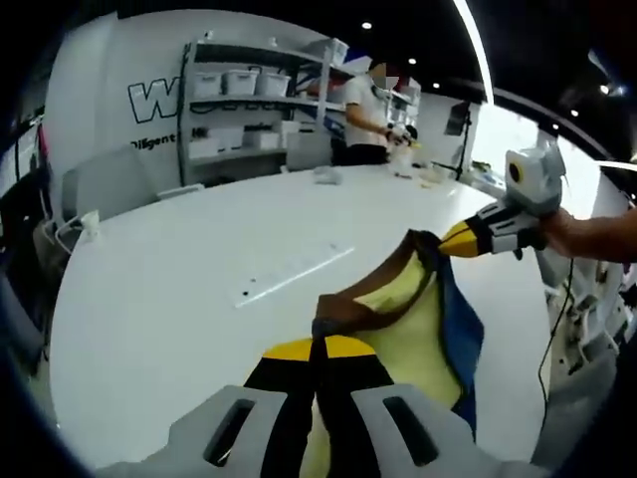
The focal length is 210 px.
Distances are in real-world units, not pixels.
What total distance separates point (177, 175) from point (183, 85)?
1023 millimetres

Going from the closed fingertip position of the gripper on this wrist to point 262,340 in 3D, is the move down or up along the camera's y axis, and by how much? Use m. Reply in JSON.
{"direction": "down", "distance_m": 0.090}

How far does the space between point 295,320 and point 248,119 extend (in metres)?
2.59

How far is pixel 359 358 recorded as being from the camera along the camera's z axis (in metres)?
0.08

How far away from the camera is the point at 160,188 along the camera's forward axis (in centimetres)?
175.8

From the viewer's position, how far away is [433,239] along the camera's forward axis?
220 mm

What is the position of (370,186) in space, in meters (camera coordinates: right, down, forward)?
(0.223, -0.240, 0.940)

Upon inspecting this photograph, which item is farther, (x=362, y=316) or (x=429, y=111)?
(x=429, y=111)

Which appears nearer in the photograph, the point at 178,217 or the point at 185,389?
the point at 185,389

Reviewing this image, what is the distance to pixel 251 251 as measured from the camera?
434 millimetres

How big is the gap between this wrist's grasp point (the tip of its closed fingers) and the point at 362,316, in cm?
2.9

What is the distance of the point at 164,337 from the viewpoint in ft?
0.73

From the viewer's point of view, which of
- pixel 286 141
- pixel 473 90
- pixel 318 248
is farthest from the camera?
pixel 473 90

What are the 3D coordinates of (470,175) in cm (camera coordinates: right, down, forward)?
(224.2, -95.5, 254.0)

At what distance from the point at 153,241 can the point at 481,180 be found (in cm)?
357.7

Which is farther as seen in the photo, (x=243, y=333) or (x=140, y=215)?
(x=140, y=215)

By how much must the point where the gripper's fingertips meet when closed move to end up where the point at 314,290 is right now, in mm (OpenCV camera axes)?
(-12, 38, 234)

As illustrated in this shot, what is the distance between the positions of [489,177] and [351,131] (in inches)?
108.81

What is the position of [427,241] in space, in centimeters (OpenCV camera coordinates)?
(11.5, 0.3, 21.3)

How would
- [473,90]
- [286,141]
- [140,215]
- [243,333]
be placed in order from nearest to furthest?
[243,333] → [140,215] → [286,141] → [473,90]

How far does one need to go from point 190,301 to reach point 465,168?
357.6 centimetres

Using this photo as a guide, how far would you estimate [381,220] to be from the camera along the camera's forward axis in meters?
0.63

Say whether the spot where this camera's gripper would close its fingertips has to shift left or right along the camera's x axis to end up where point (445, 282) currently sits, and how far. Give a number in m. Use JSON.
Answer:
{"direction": "right", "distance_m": 0.144}

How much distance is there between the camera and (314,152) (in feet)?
6.63

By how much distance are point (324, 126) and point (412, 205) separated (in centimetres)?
274.3

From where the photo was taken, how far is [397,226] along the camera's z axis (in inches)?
24.17

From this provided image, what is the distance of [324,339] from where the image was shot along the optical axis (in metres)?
0.10
